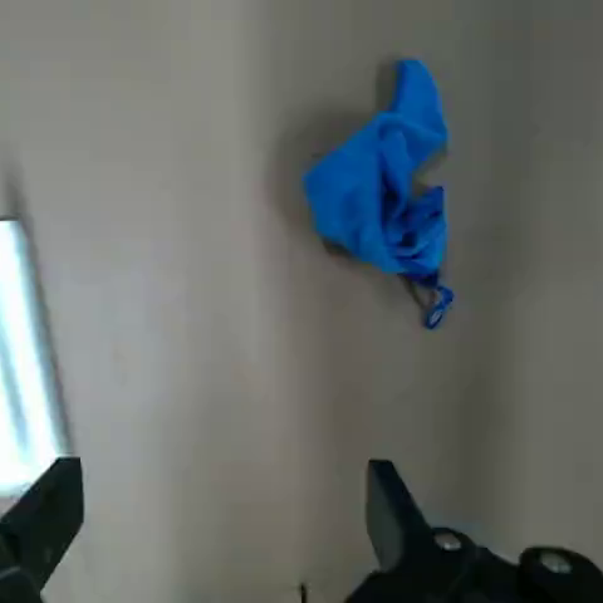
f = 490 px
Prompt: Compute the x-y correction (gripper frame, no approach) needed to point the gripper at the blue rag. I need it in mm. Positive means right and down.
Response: [78, -110]

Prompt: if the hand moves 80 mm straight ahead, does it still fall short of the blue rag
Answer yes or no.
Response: Yes

